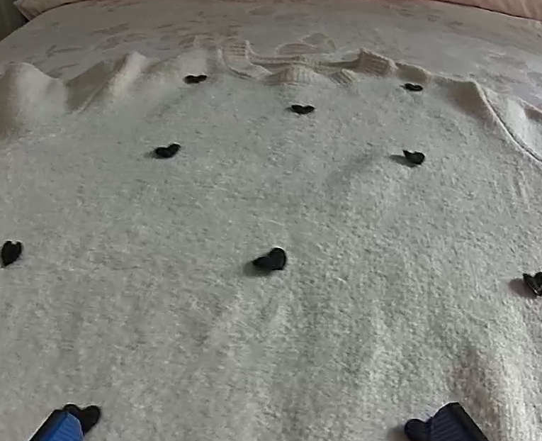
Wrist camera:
quick check: the surface at (425, 128) or the surface at (207, 326) closer to cam? surface at (207, 326)
Along the viewing direction, how far away is the surface at (127, 239) in m? Leave out the unit. 0.249
Which is nearer in depth, the surface at (502, 127) or the surface at (398, 350)? surface at (398, 350)
Please compute the straight-line distance between the surface at (398, 350) and the surface at (502, 127). Report lengths in m. Leave out the unit. 0.272
Which is nearer to us in this shot, the surface at (168, 187) or the surface at (498, 156)? surface at (168, 187)
